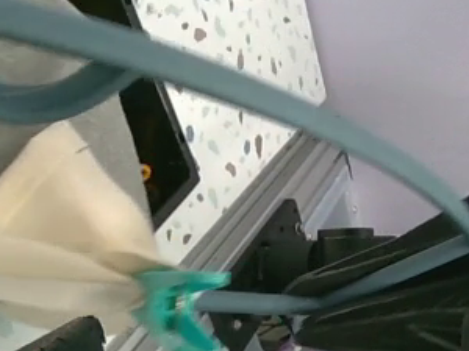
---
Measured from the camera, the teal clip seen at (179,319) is 16.8 centimetres away.
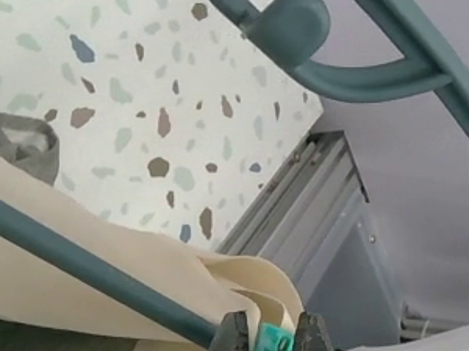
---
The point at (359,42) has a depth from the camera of 59.0 centimetres.
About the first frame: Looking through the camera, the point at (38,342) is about 12.8 centimetres away.
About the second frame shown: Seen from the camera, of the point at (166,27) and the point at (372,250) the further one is the point at (372,250).
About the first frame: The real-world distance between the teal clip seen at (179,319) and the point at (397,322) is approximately 7.6 centimetres.
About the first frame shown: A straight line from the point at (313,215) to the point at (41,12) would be 66.7 centimetres long.
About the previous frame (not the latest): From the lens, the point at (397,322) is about 19.6 centimetres away.
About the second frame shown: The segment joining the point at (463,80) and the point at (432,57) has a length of 0.8 centimetres.
